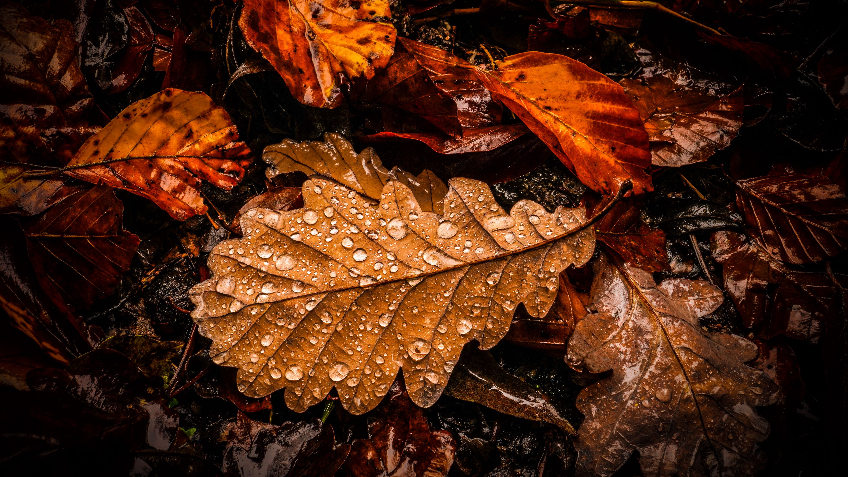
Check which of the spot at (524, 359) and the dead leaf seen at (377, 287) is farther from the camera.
The spot at (524, 359).
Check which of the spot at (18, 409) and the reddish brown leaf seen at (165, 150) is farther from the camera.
The reddish brown leaf seen at (165, 150).
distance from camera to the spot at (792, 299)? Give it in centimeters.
13.2 centimeters.
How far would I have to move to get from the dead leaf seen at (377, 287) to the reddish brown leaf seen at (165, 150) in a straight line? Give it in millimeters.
73 millimeters.
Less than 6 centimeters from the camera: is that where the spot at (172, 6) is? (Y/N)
N.
